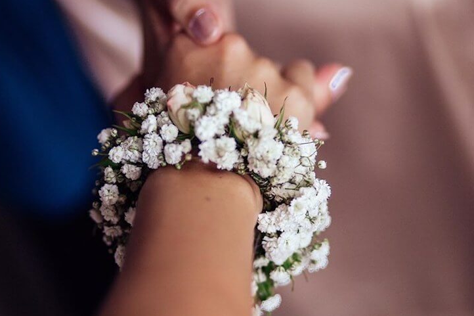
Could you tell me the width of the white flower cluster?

12.0 cm

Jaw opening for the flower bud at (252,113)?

1.8 cm

